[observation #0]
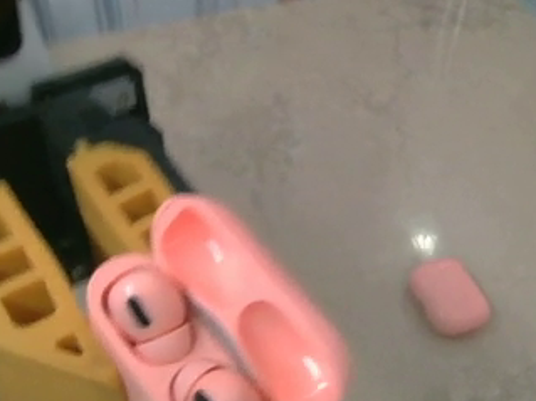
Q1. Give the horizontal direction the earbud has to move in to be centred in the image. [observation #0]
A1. right

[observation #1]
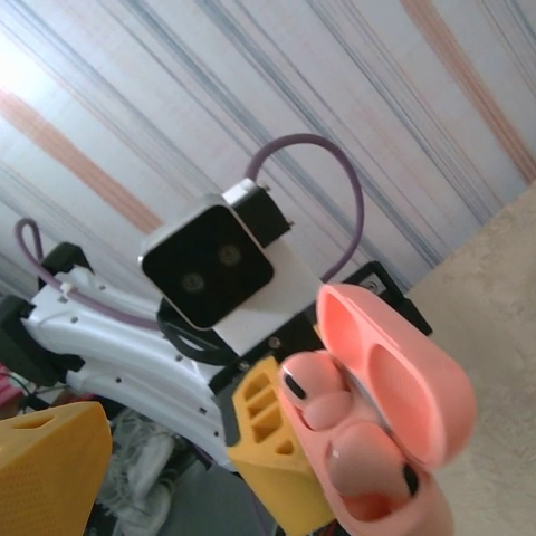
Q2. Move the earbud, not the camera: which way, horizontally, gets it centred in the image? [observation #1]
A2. left

